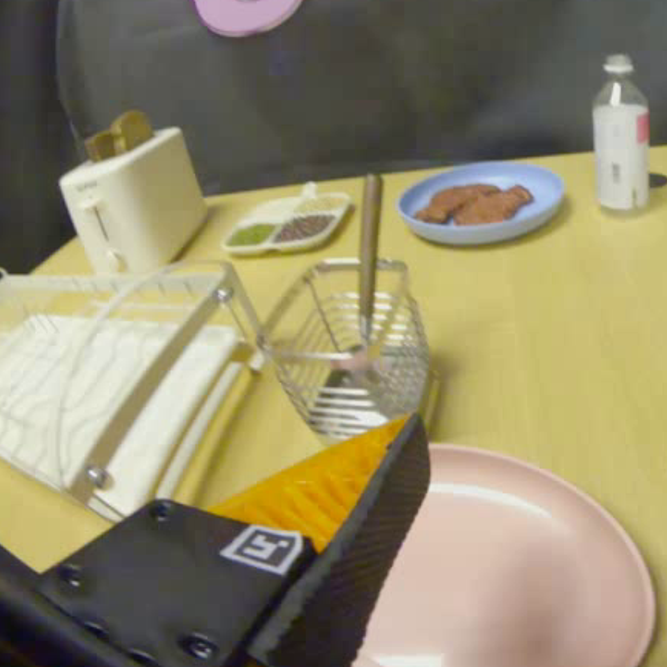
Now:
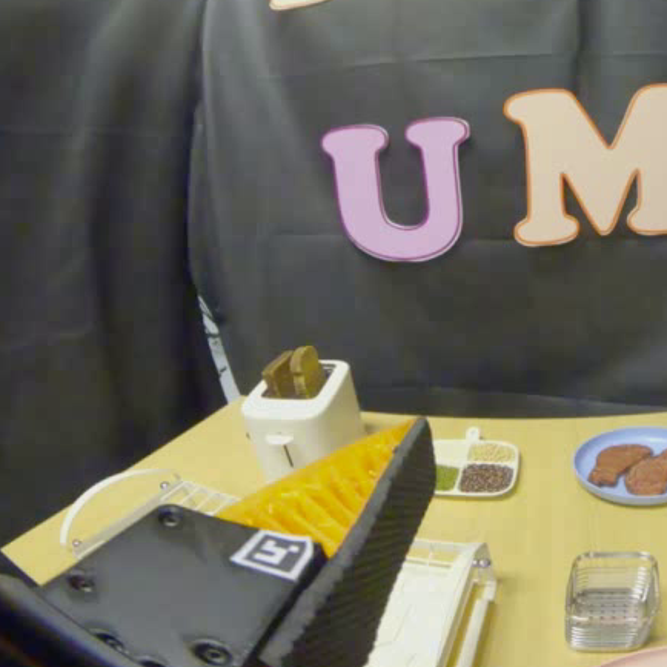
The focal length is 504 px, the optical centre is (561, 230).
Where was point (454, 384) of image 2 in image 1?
[315, 161]
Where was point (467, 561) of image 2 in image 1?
[224, 279]
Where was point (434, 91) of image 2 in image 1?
out of view
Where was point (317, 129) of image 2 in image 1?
out of view
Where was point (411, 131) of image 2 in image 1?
out of view
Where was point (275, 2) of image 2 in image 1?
out of view
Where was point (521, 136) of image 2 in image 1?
out of view
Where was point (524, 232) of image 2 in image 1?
out of view
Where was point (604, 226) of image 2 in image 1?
out of view
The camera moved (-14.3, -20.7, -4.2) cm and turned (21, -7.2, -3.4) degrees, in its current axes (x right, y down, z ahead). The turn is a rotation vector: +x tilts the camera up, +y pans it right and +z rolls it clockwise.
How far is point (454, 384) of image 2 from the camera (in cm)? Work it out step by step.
Match in image 1: (315, 161)
Lens distortion: too large to triangulate
Estimated depth ~ 96.7 cm
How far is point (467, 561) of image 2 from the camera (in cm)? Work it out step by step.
Match in image 1: (224, 279)
Lens distortion: too large to triangulate
Estimated depth ~ 37.2 cm
